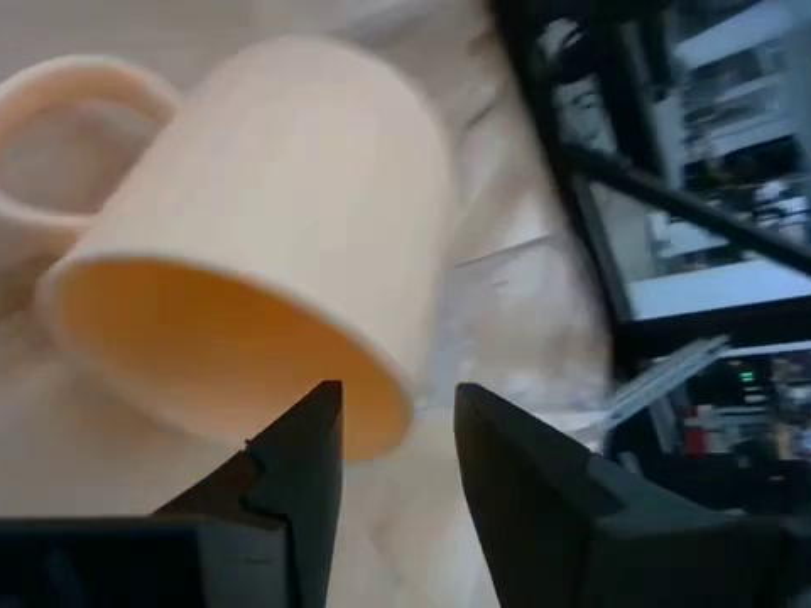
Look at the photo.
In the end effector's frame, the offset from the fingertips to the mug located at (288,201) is 2.2 cm to the left, 3.9 cm up and 1.0 cm forward.
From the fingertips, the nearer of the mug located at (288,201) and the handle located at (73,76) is the mug.
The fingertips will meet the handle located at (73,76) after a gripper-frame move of 8.2 cm to the left, 6.4 cm up and 5.6 cm forward.
